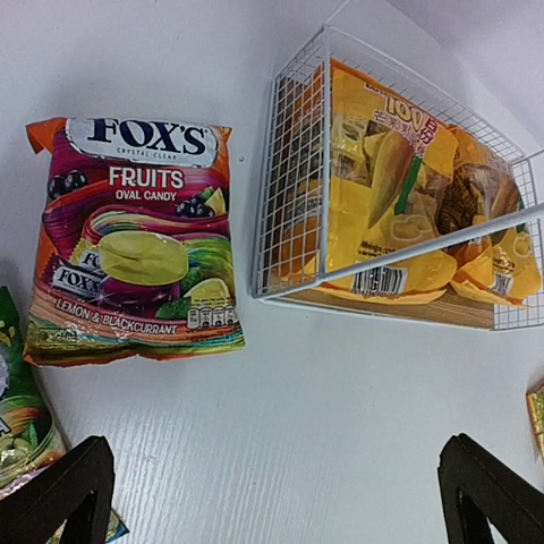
1. How big is the sideways gap from the hand to the bag located at (x=134, y=269), and which way, in cm?
About 7.8 cm left, I think.
2. How far in front of the end effector tip, along its axis, is the bag located at (x=134, y=269), in cm?
That'd be 11.9 cm.
